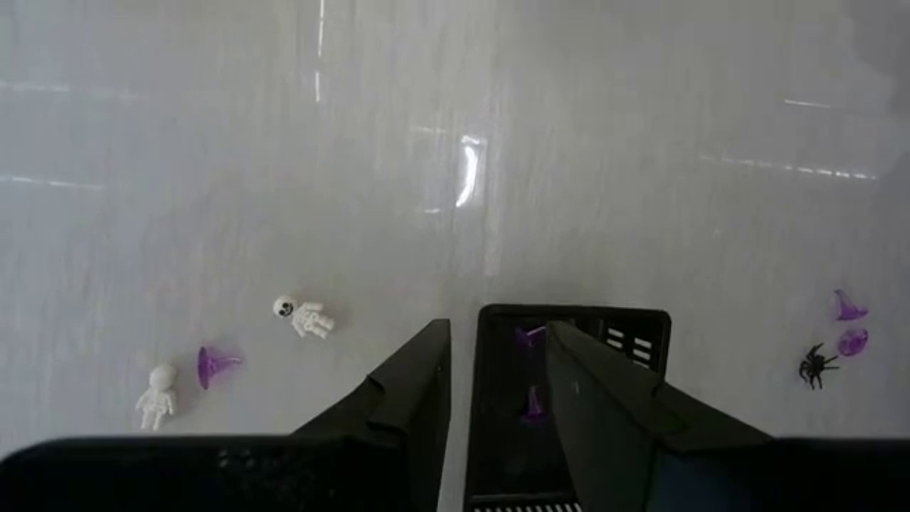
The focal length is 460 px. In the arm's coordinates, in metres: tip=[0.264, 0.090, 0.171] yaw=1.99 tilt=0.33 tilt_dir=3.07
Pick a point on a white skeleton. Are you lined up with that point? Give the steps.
White skeleton: pixel (310, 322)
Spot straight below the gripper: (431, 273)
Error right in the image ≈ -0.071 m
Error up in the image ≈ -0.026 m
Image right, in the arm's axes = (cos(yaw), sin(yaw)) = (cos(1.99), sin(1.99)) = (-0.407, 0.913)
Image up, in the arm's axes = (-sin(yaw), cos(yaw)) = (-0.913, -0.407)
Move = error right · image right + error up · image up = -0.071 · (-0.407, 0.913) + (-0.026) · (-0.913, -0.407) = (0.053, -0.054) m
New position = tip + move = (0.264, 0.090) + (0.053, -0.054) = (0.317, 0.036) m
Distance to move = √(0.053² + (-0.054)²) = 0.076 m
Lined up (within 0.02 m)? 0.076 ≥ 0.02, so no
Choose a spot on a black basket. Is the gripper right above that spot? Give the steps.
Black basket: pixel (519, 481)
Spot straight below the gripper: (431, 273)
Error right in the image ≈ 0.059 m
Error up in the image ≈ -0.141 m
Image right, in the arm's axes = (cos(yaw), sin(yaw)) = (cos(1.99), sin(1.99)) = (-0.407, 0.913)
Image up, in the arm's axes = (-sin(yaw), cos(yaw)) = (-0.913, -0.407)
Move = error right · image right + error up · image up = 0.059 · (-0.407, 0.913) + (-0.141) · (-0.913, -0.407) = (0.105, 0.111) m
New position = tip + move = (0.264, 0.090) + (0.105, 0.111) = (0.369, 0.201) m
Distance to move = √(0.105² + 0.111²) = 0.153 m
Lined up (within 0.02 m)? 0.153 ≥ 0.02, so no
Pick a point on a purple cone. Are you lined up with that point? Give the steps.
Purple cone: pixel (855, 339)
Spot straight below the gripper: (431, 273)
Error right in the image ≈ 0.330 m
Error up in the image ≈ -0.057 m
Image right, in the arm's axes = (cos(yaw), sin(yaw)) = (cos(1.99), sin(1.99)) = (-0.407, 0.913)
Image up, in the arm's axes = (-sin(yaw), cos(yaw)) = (-0.913, -0.407)
Move = error right · image right + error up · image up = 0.330 · (-0.407, 0.913) + (-0.057) · (-0.913, -0.407) = (-0.082, 0.324) m
New position = tip + move = (0.264, 0.090) + (-0.082, 0.324) = (0.182, 0.414) m
Distance to move = √((-0.082)² + 0.324²) = 0.334 m
Lined up (within 0.02 m)? 0.334 ≥ 0.02, so no
